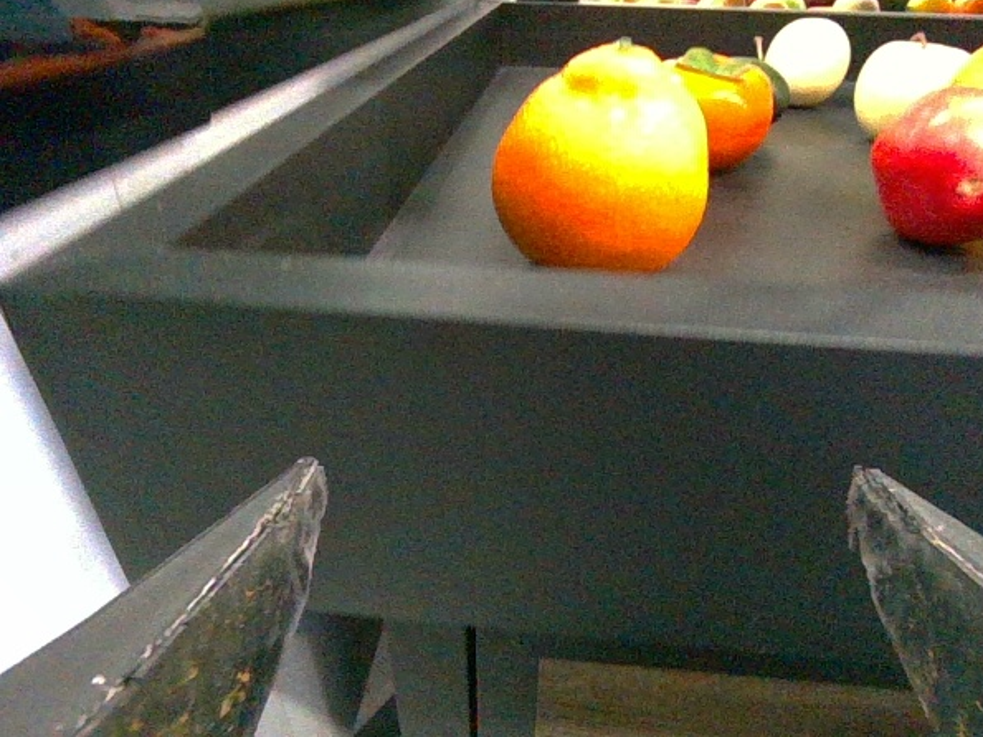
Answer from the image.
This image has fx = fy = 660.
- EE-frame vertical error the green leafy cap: 1.8 centimeters up
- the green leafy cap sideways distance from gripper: 10.6 centimeters to the right
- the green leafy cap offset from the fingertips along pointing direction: 36.4 centimeters
